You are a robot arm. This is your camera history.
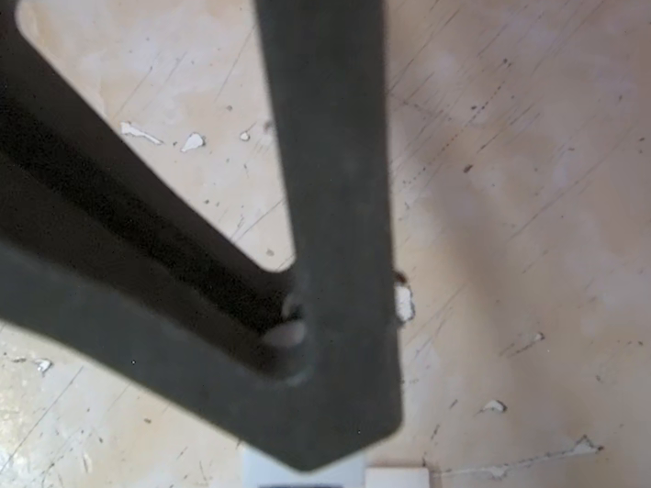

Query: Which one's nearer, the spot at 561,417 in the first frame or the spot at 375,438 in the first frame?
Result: It's the spot at 375,438 in the first frame.
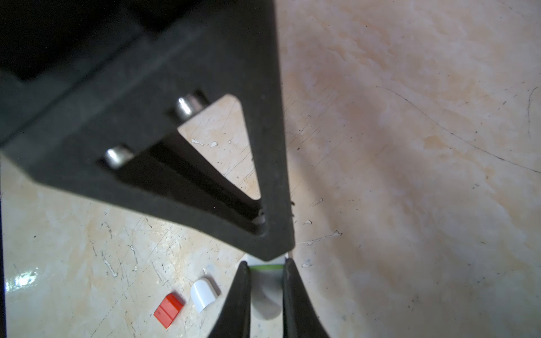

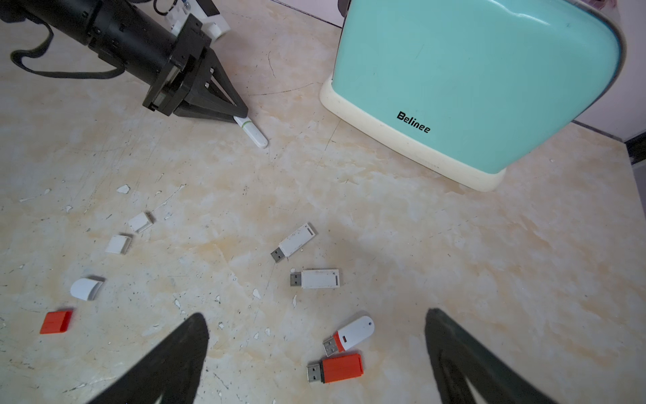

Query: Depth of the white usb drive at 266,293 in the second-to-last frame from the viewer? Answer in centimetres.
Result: 9.1 centimetres.
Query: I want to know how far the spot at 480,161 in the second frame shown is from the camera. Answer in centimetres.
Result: About 18.6 centimetres from the camera.
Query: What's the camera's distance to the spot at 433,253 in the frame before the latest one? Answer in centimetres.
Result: The spot at 433,253 in the frame before the latest one sits about 16.6 centimetres away.
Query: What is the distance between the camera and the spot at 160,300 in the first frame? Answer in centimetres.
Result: About 6.4 centimetres.
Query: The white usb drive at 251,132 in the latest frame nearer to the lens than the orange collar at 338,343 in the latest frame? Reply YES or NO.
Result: NO.
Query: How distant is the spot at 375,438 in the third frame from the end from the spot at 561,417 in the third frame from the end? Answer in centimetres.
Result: Somewhere around 12.9 centimetres.
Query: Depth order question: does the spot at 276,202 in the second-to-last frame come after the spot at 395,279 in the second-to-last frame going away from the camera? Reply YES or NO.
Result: NO.
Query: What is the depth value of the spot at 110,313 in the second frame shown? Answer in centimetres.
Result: It's roughly 16.4 centimetres from the lens.
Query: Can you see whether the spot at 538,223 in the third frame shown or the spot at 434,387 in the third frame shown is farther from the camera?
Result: The spot at 538,223 in the third frame shown, by depth.
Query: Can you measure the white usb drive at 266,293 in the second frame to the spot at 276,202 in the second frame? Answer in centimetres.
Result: 5.2 centimetres
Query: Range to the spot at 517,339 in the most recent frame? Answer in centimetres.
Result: Depth: 24.8 centimetres.
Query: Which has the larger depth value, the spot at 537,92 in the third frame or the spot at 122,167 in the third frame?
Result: The spot at 122,167 in the third frame is farther.
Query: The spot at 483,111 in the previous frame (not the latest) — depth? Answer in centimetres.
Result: The spot at 483,111 in the previous frame (not the latest) sits about 20.0 centimetres away.
